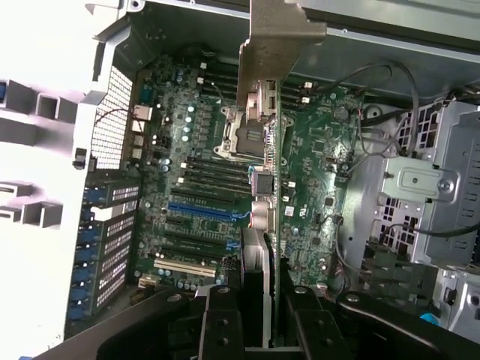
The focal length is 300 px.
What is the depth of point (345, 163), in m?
0.42
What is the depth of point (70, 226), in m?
0.27
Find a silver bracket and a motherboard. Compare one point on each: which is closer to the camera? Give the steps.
Silver bracket: at (412, 180), depth ≈ 33.9 cm
Motherboard: at (196, 153), depth ≈ 41.5 cm
Depths: 33.9 < 41.5
Answer: silver bracket
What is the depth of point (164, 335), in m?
0.10
